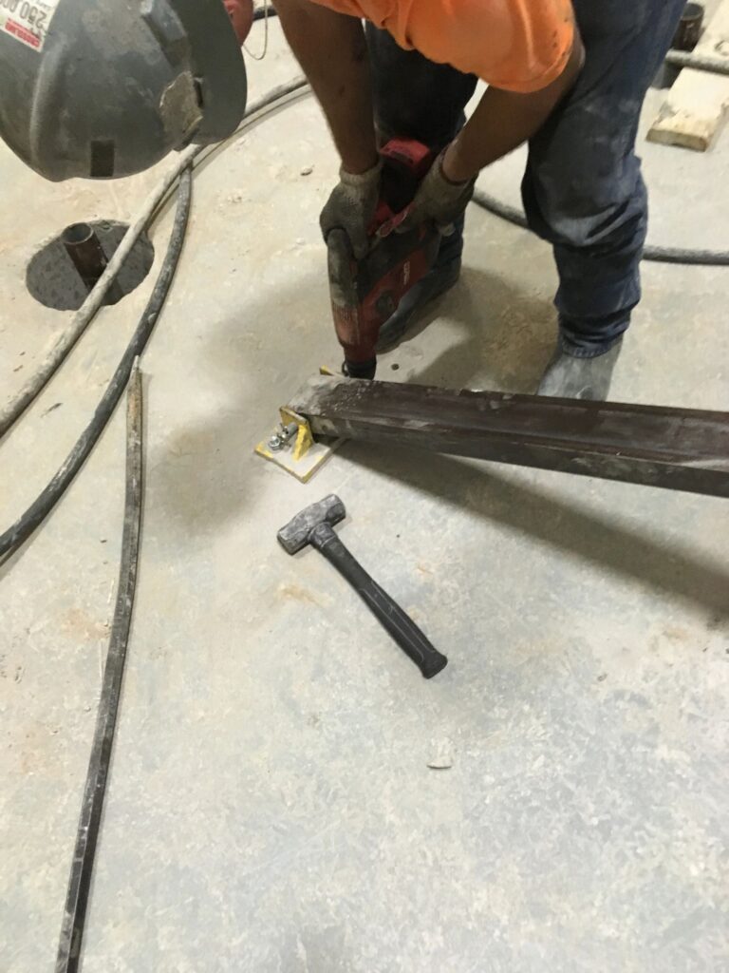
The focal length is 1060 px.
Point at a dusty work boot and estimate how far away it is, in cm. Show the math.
Pixel: (418, 301)
Edges: (377, 351), (459, 257)
Apparent span = √((459 - 377)² + (351 - 257)²) = 125 px
Actual span ≈ 21.5 cm
Distance from the camera = focal length · actual span / apparent span = 1060 · 21.5 / 125 = 182.3 cm
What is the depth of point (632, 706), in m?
1.409
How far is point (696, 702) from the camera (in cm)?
140.1
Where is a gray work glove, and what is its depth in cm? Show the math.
Pixel: (353, 207)
Edges: (355, 256), (379, 160)
Apparent span = √((379 - 355)² + (256 - 160)²) = 99 px
Actual span ≈ 14.1 cm
Distance from the camera = focal length · actual span / apparent span = 1060 · 14.1 / 99 = 151.0 cm
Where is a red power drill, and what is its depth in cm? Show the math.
Pixel: (383, 260)
Edges: (346, 373), (416, 143)
Apparent span = √((416 - 346)² + (373 - 143)²) = 240 px
Actual span ≈ 35.9 cm
Distance from the camera = focal length · actual span / apparent span = 1060 · 35.9 / 240 = 158.6 cm
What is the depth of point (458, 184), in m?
1.471
